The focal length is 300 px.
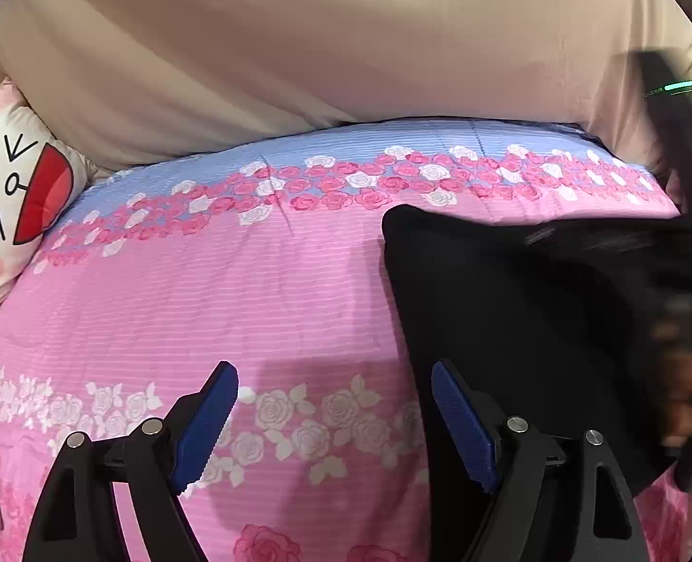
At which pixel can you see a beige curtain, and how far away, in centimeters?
[309, 47], 26.3 centimeters

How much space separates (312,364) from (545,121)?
536 mm

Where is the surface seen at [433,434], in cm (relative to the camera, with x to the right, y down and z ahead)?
(4.5, 7.7, 13.2)

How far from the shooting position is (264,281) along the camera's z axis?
0.749 feet

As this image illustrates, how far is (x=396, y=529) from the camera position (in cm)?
11.1

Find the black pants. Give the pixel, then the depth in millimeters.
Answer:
[516, 310], 173 millimeters

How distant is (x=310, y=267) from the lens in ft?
0.770

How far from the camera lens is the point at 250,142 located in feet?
1.356

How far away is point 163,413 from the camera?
0.512ft

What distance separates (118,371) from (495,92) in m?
0.540

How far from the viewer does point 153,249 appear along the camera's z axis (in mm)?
268

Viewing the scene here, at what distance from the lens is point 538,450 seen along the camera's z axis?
0.186ft

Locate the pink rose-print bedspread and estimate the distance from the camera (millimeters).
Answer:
(247, 301), 216 millimeters

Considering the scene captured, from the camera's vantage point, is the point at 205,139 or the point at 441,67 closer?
the point at 441,67

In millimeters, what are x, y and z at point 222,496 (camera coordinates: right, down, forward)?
(-69, 121, 124)

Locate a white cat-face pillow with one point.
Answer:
(3, 195)

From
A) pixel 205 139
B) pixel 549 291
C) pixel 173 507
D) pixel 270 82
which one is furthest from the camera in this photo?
pixel 205 139

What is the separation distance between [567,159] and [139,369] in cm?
59.8

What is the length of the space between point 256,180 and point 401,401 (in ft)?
0.975

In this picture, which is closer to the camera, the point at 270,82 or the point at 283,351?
the point at 283,351

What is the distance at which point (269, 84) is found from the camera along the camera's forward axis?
0.317 metres
